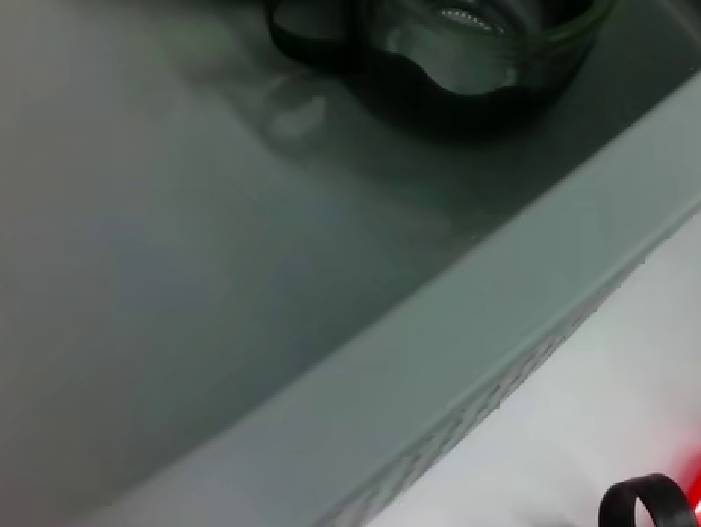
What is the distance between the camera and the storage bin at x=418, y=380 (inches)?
3.1 inches
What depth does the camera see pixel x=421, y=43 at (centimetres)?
24.9 centimetres
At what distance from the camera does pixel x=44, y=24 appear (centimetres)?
28.0 centimetres
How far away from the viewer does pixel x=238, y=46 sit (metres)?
0.286 metres
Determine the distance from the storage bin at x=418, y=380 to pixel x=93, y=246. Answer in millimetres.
187 millimetres
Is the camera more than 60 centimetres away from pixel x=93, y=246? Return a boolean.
False
